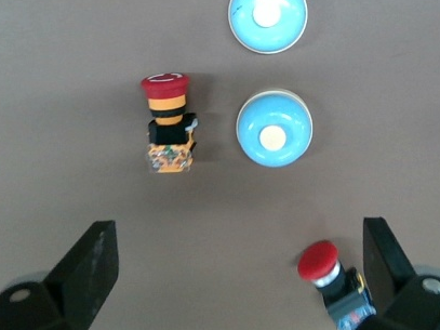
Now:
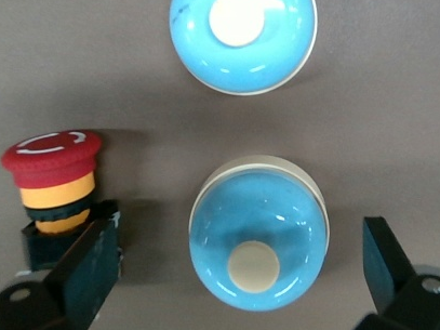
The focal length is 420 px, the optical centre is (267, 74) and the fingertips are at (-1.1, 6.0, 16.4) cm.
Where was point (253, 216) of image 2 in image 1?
[272, 115]
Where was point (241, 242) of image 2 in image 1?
[266, 126]
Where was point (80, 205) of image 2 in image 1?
[179, 111]
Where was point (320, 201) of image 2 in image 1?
[307, 112]
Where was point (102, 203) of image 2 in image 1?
[187, 114]
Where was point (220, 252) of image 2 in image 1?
[255, 131]
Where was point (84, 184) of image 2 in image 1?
[181, 100]
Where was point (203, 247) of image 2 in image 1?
[245, 130]
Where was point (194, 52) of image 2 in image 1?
[242, 30]
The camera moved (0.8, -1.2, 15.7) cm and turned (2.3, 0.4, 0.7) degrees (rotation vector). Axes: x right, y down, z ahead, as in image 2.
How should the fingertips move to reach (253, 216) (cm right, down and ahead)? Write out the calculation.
In image 1: (272, 115)
Lens distortion: small
Without the rotation = (272, 115) rotated by (-2.3, -0.4, -0.7) degrees = (270, 132)
Shift in y = 132 - 216 = -84 px
Pixels from centre = 132 - 74 = 58 px
Depth = (focal length * move down - pixels from centre * move ahead) / shift = (420 * (-1.2) - 58 * 15.7) / (-84) = (-504 - 910.6) / (-84) = -1414.6 / (-84) = 16.8 cm
Right of the camera = (x - centre x) * depth / focal length = (253 - 267) * 16.8 / 420 = -0.6 cm
Down from the camera = (y - centre y) * depth / focal length = (216 - 74) * 16.8 / 420 = 5.7 cm
From the fingertips = (right, down, depth) - fingertips = (-0.6, 5.7, 16.8) - (-1.1, 6.0, 16.4) = (0.5, -0.3, 0.4) cm
Would the fingertips close on that exact spot? maybe
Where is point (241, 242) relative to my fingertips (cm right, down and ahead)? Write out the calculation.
In image 1: (266, 126)
Lens distortion: small
Without the rotation = (266, 126) rotated by (-2.3, -0.4, -0.7) degrees = (264, 143)
Shift in y = 143 - 242 = -99 px
Pixels from centre = 143 - 74 = 69 px
Depth = (focal length * move down - pixels from centre * move ahead) / shift = (420 * (-1.2) - 69 * 15.7) / (-99) = (-504 - 1083.3) / (-99) = -1587.3 / (-99) = 16.0 cm
Right of the camera = (x - centre x) * depth / focal length = (241 - 267) * 16.0 / 420 = -1.0 cm
Down from the camera = (y - centre y) * depth / focal length = (242 - 74) * 16.0 / 420 = 6.4 cm
From the fingertips = (right, down, depth) - fingertips = (-1.0, 6.4, 16.0) - (-1.1, 6.0, 16.4) = (0.1, 0.4, -0.4) cm
Would the fingertips close on that exact spot? yes
